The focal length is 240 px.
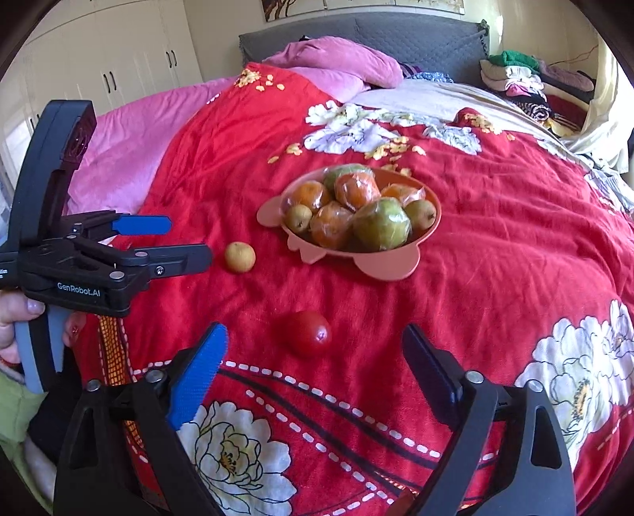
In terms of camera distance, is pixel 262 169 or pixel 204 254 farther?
pixel 262 169

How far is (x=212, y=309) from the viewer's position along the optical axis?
0.177 meters

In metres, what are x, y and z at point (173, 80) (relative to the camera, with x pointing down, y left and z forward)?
(-1.904, 1.475, 1.703)

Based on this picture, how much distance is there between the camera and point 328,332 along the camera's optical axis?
144 millimetres

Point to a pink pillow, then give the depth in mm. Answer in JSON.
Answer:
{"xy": [337, 64], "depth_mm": 677}

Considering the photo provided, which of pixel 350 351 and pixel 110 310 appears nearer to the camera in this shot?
pixel 110 310

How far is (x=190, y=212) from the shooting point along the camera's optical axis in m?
0.289

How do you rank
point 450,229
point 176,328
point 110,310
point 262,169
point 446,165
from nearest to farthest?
1. point 110,310
2. point 176,328
3. point 450,229
4. point 446,165
5. point 262,169

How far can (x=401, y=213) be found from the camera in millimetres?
163

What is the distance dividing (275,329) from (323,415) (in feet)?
0.216

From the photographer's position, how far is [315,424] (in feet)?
0.372

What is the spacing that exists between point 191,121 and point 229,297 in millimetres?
362

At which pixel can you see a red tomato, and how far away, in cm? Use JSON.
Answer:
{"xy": [307, 332], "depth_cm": 14.1}

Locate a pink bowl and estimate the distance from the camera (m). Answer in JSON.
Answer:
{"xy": [390, 270], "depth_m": 0.158}

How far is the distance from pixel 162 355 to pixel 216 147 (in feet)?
1.154

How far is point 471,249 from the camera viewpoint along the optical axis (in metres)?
0.162

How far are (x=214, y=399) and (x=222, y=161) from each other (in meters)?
0.371

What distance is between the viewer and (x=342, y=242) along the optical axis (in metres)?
0.191

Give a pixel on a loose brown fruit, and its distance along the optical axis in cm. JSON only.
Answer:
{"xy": [239, 257], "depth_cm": 19.4}

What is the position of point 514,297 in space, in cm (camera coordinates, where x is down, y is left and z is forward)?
(2.4, -13.5, 12.1)

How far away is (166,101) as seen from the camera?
359 millimetres
